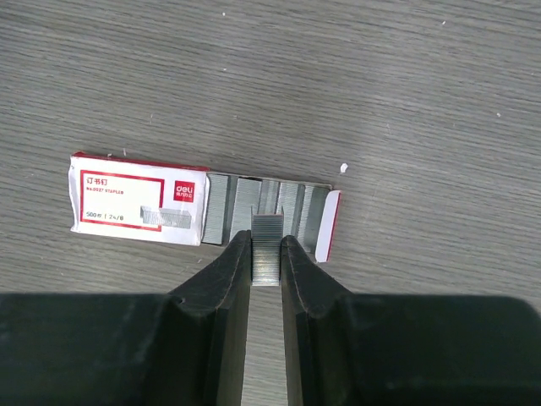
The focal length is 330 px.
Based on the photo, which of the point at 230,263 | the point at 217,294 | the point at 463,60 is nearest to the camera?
the point at 217,294

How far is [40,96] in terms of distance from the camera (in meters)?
0.168

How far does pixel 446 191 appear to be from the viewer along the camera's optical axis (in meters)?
0.172

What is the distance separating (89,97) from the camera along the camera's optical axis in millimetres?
168

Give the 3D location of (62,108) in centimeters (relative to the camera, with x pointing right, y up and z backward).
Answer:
(-10.8, 4.8, -16.9)

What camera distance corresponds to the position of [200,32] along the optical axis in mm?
162

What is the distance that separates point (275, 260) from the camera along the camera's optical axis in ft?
0.444

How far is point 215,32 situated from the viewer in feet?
0.530

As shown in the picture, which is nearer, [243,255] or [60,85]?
[243,255]

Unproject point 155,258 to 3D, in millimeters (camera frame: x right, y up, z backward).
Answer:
(-64, -31, -182)

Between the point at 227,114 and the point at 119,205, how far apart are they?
7.1 cm

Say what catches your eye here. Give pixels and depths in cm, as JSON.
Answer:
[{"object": "grey wood-grain counter", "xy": [380, 84], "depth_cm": 16.4}, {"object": "inner tray", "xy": [304, 207], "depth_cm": 17.3}]

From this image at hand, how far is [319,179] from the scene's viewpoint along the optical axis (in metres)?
0.173

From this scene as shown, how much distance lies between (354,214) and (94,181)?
134 mm

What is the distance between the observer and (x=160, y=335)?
3.6 cm

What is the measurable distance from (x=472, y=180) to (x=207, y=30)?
15.5cm

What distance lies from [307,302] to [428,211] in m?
0.126

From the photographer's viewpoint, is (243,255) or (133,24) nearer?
(243,255)
